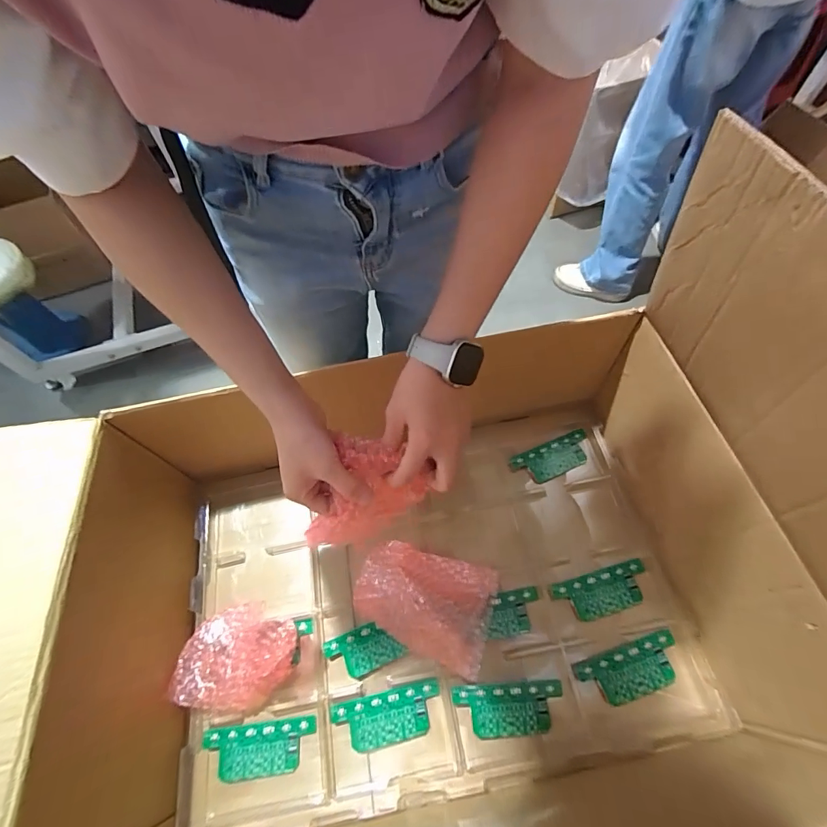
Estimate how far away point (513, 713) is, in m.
0.52
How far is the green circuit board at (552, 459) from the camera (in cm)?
67.6
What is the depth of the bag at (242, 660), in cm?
52.4
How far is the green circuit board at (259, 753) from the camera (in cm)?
51.2
